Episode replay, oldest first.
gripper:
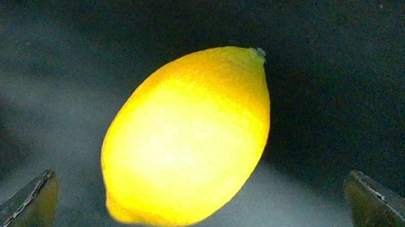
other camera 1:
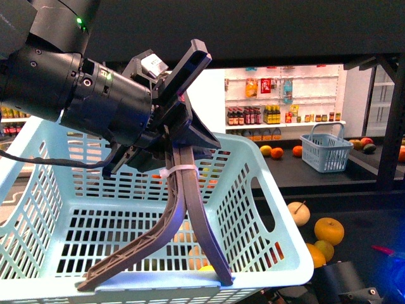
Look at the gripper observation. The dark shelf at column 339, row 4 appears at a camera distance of 22 centimeters.
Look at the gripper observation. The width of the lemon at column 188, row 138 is 7 centimeters.
